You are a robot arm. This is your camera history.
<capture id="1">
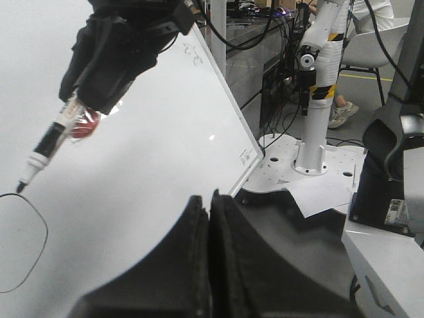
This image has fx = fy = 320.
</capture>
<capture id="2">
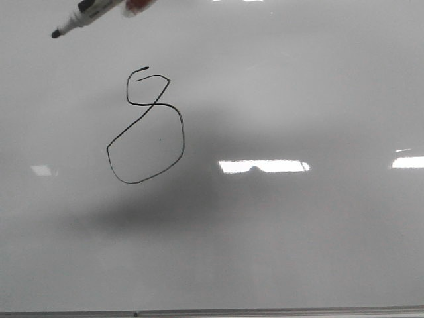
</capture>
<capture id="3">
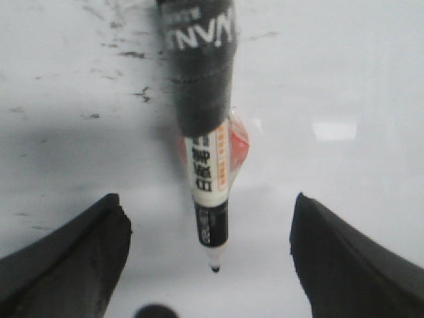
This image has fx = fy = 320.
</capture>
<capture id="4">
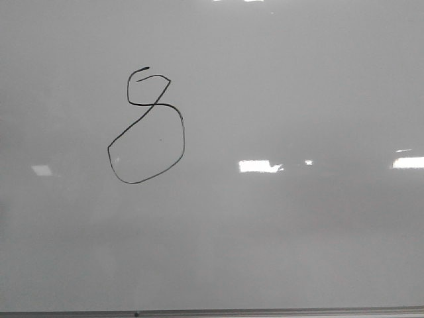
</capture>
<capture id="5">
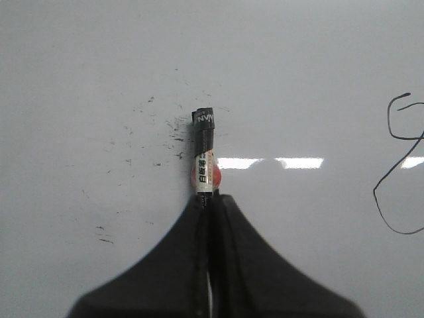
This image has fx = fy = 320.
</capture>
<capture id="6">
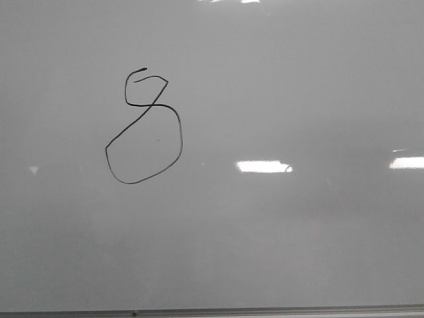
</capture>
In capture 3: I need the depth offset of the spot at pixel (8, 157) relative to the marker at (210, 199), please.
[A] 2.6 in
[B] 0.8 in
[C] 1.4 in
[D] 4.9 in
[C] 1.4 in
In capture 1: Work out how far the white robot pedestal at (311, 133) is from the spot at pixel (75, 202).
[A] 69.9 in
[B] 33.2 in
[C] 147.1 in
[A] 69.9 in
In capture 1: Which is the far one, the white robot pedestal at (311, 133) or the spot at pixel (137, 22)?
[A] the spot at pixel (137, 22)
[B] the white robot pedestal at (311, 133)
[B] the white robot pedestal at (311, 133)
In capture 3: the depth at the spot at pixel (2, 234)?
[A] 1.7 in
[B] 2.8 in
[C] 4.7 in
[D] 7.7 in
[D] 7.7 in
